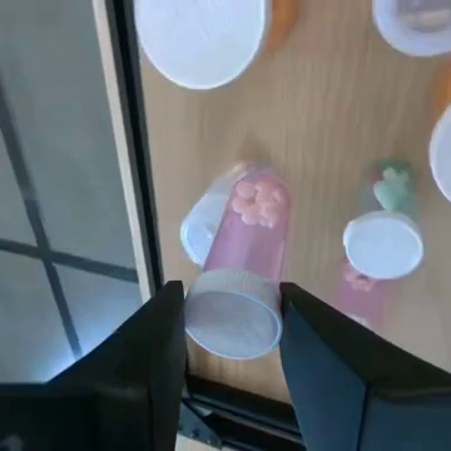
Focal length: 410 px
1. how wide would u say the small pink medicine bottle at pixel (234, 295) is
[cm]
About 2.2 centimeters.
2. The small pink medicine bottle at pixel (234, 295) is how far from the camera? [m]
About 0.099 meters.
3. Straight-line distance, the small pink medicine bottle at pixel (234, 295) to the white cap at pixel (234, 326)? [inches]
About 0.4 inches.
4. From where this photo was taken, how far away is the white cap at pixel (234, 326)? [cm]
About 10.2 centimeters.
